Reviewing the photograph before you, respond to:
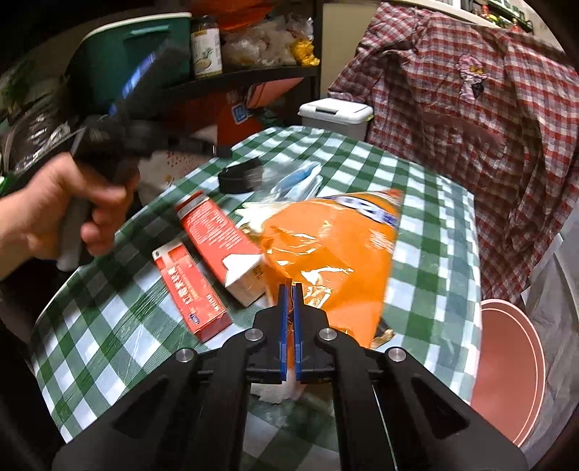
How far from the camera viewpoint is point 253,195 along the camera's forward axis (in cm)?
30.4

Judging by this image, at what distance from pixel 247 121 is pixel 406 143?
540 millimetres

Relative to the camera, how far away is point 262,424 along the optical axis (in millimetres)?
118

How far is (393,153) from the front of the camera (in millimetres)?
705

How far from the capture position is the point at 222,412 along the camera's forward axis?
41 mm

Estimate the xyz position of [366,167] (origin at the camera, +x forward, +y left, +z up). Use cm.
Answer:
(36.8, -13.8, 12.5)

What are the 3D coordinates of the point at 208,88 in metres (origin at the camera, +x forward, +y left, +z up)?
(0.348, 0.161, 0.295)

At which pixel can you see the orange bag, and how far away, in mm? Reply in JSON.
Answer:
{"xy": [336, 254], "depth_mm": 154}

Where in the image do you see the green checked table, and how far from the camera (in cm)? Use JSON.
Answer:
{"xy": [434, 275], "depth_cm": 20.7}

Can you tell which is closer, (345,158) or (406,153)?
(345,158)

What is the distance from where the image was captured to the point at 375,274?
6.22 inches

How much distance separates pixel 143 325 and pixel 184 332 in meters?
0.046

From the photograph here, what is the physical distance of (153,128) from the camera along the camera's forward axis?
0.129 metres

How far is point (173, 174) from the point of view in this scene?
0.421m

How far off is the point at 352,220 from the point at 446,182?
0.328 meters

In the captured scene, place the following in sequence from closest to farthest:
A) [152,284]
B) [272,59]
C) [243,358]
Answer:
1. [243,358]
2. [152,284]
3. [272,59]

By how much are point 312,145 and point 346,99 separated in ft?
1.361

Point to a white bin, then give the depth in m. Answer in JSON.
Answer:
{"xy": [334, 116], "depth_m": 0.545}

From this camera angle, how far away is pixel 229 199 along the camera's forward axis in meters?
0.298

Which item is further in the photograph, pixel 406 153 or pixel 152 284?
pixel 406 153
